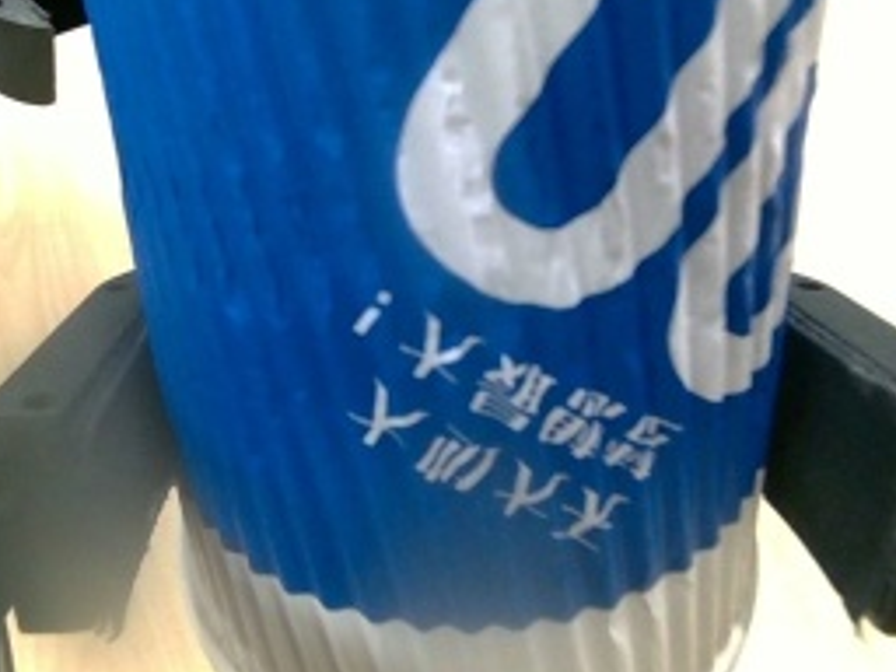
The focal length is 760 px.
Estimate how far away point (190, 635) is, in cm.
20.6
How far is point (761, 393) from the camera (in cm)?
6.8
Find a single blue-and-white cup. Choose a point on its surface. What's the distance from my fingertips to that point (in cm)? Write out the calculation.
Where the fingertips would meet: at (442, 318), depth ≈ 11.2 cm
Single blue-and-white cup: at (449, 243), depth ≈ 5.2 cm
Forward = object depth - fingertip depth = 5.2 - 11.2 = -6.0 cm
Right of the fingertips ≈ -0.4 cm
Down from the fingertips ≈ -1.0 cm
Distance = sqrt(forward^2 + right^2 + down^2) = sqrt((-6.0)^2 + (-0.4)^2 + (-1.0)^2) = 6.1 cm
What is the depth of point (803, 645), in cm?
18.3
